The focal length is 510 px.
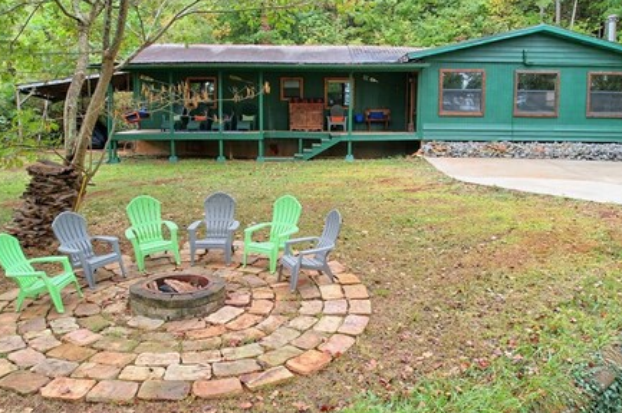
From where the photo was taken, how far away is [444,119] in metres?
13.4

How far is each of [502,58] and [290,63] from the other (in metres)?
5.50

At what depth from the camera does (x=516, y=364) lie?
298cm

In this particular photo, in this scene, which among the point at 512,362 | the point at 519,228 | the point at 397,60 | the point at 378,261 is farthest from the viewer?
the point at 397,60

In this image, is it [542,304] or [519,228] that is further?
[519,228]

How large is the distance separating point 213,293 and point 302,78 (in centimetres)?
1128

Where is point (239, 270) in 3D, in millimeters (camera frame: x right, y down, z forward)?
(-631, 559, 4563)

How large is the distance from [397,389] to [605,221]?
4589 millimetres

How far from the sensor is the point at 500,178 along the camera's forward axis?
9.56 meters

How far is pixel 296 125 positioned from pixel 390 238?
8.67 meters

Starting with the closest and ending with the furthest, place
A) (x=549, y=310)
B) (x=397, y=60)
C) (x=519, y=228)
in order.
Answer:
1. (x=549, y=310)
2. (x=519, y=228)
3. (x=397, y=60)

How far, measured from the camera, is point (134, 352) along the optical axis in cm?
314

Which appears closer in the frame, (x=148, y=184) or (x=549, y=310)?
(x=549, y=310)

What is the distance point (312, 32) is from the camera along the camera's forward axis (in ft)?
74.6

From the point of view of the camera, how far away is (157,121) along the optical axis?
14.3m

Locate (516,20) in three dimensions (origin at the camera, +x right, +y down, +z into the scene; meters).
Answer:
(9.58, -8.68, 23.26)

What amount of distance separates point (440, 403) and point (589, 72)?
516 inches

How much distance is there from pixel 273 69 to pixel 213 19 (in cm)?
956

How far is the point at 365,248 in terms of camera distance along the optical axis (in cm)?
526

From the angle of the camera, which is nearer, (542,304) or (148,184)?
(542,304)

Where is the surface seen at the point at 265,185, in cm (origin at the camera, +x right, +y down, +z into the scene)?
(-81, -38, 913)

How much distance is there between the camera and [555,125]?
13291 millimetres

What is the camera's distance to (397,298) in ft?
13.1
